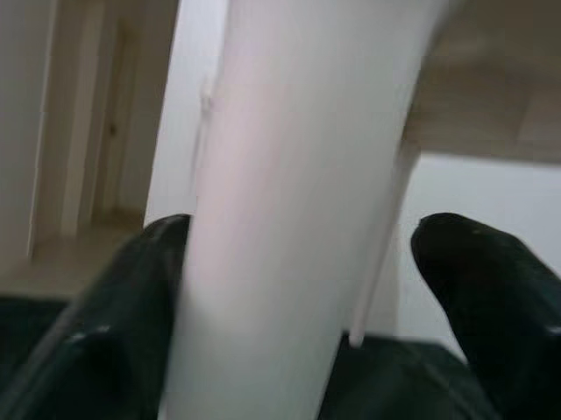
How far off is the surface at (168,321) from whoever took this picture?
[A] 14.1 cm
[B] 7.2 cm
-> B
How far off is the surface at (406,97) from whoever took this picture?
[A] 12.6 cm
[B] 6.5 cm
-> B
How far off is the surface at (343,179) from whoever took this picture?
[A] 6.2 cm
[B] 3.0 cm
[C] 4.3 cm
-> A
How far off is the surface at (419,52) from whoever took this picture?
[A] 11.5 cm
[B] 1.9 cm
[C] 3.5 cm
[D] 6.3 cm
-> D
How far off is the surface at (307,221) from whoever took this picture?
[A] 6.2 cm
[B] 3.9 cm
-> A
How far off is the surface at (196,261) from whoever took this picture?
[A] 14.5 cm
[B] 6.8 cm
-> B
